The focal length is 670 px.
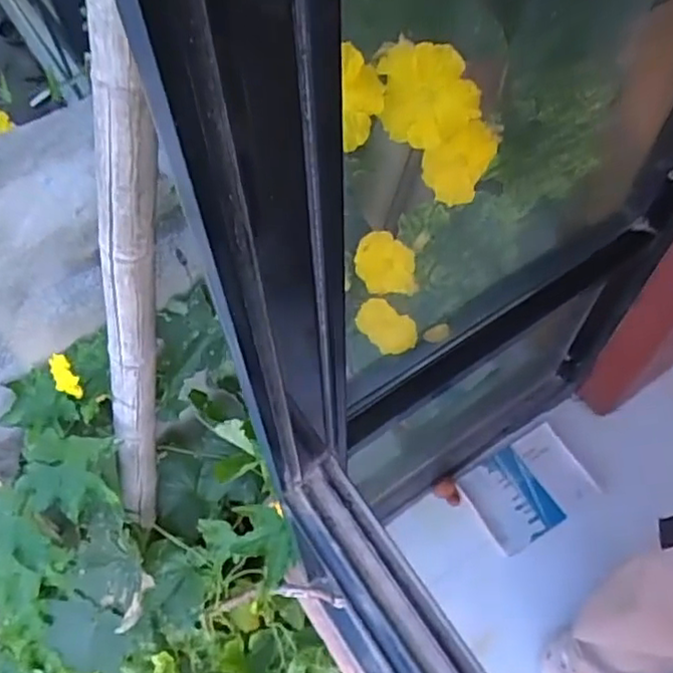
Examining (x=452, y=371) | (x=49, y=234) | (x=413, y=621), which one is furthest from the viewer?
(x=49, y=234)

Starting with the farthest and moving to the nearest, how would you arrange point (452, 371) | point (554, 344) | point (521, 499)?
point (554, 344)
point (521, 499)
point (452, 371)

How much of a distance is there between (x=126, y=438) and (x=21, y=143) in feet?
1.817

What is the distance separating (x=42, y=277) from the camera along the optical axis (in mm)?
1135

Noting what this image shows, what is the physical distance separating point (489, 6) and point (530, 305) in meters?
0.530

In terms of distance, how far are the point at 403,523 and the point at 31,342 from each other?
2.659 ft

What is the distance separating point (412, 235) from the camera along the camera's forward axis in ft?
3.445

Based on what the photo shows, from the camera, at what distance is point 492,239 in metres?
1.054

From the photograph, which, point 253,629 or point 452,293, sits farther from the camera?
point 253,629

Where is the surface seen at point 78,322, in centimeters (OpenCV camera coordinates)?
(-47.9, -2.5, 125.2)

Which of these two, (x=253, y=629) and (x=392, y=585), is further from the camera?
(x=253, y=629)

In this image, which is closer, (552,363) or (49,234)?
(49,234)

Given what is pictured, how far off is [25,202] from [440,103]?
0.733 m

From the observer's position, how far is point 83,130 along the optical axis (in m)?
1.100

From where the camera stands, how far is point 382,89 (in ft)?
2.134

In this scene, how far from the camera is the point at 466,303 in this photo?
1.023m

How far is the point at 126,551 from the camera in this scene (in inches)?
61.25

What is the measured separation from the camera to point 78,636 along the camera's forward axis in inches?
62.82

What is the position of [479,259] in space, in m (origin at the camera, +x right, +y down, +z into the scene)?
(0.224, -0.120, 1.052)

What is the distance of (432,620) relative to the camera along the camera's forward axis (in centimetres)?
78.4

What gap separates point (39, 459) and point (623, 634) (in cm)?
105.4

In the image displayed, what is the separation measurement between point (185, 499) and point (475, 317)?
3.537ft

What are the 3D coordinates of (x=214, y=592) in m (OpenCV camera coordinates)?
(-0.286, 0.600, 1.581)
